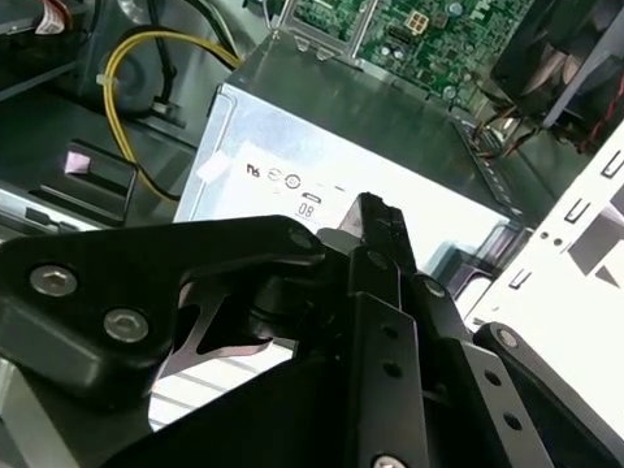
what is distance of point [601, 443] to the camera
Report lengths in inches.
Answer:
3.4 inches
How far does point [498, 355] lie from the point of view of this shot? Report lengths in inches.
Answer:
4.3 inches
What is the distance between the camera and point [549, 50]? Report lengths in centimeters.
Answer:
23.2 centimeters
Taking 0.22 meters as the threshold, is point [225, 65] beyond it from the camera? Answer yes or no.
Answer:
yes
